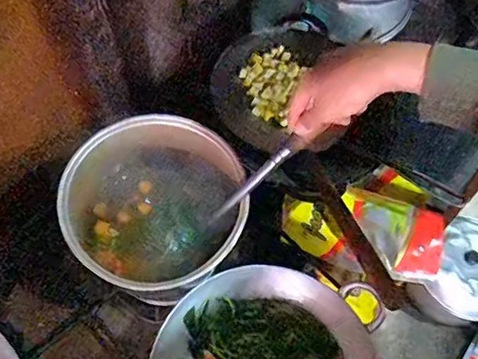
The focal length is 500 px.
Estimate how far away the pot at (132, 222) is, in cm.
65.6
